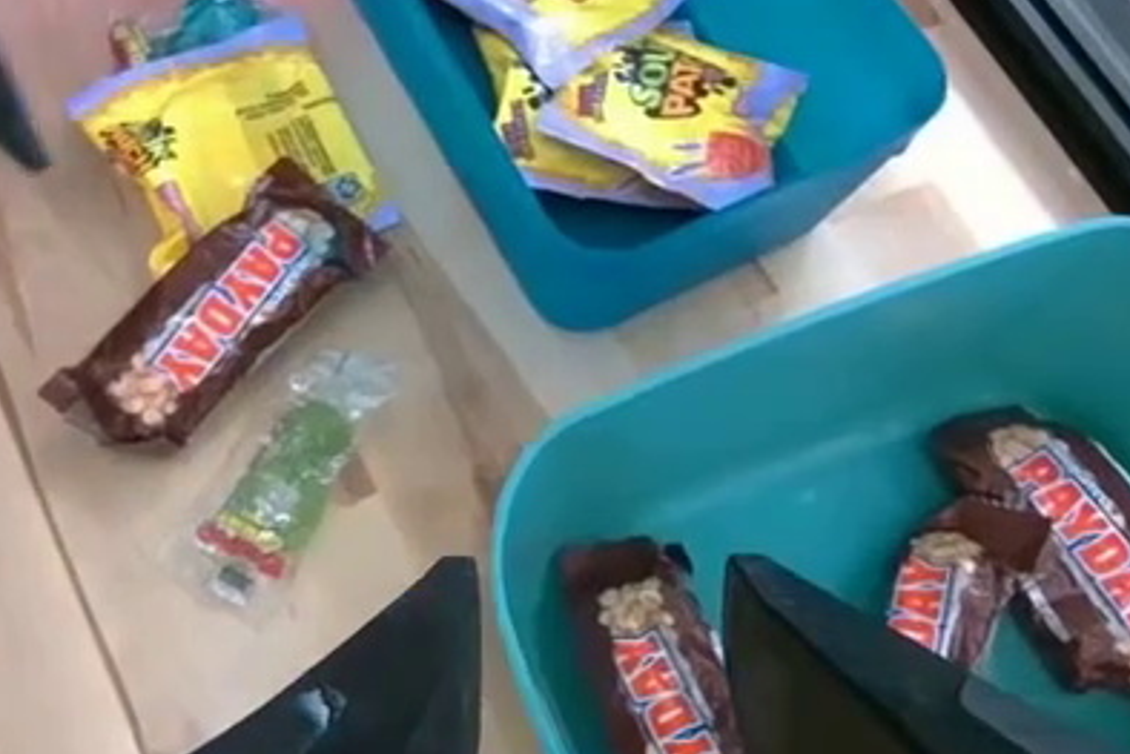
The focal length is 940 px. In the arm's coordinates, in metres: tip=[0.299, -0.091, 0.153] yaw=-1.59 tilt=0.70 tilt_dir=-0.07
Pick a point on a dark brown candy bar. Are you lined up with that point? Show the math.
Dark brown candy bar: pixel (646, 649)
Where the gripper would land, going straight down: (554, 709)
Gap right in the image ≈ 0.024 m
Gap up in the image ≈ 0.013 m
Image right, in the arm's axes = (cos(yaw), sin(yaw)) = (cos(-1.59), sin(-1.59)) = (-0.019, -1.000)
Image up, in the arm's axes = (-sin(yaw), cos(yaw)) = (1.000, -0.019)
Move = gap right · image right + gap up · image up = 0.024 · (-0.019, -1.000) + 0.013 · (1.000, -0.019) = (0.013, -0.024) m
Target = tip + move = (0.299, -0.091) + (0.013, -0.024) = (0.312, -0.115) m
Distance to move = √(0.013² + (-0.024)²) = 0.027 m
Lined up (within 0.02 m)? 0.027 ≥ 0.02, so no
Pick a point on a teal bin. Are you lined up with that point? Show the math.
Teal bin: pixel (749, 454)
Where the gripper would land, going straight down: (554, 709)
Gap right in the image ≈ 0.058 m
Gap up in the image ≈ 0.071 m
Image right, in the arm's axes = (cos(yaw), sin(yaw)) = (cos(-1.59), sin(-1.59)) = (-0.019, -1.000)
Image up, in the arm's axes = (-sin(yaw), cos(yaw)) = (1.000, -0.019)
Move = gap right · image right + gap up · image up = 0.058 · (-0.019, -1.000) + 0.071 · (1.000, -0.019) = (0.070, -0.059) m
Target = tip + move = (0.299, -0.091) + (0.070, -0.059) = (0.369, -0.150) m
Distance to move = √(0.070² + (-0.059)²) = 0.092 m
Lined up (within 0.02 m)? 0.092 ≥ 0.02, so no
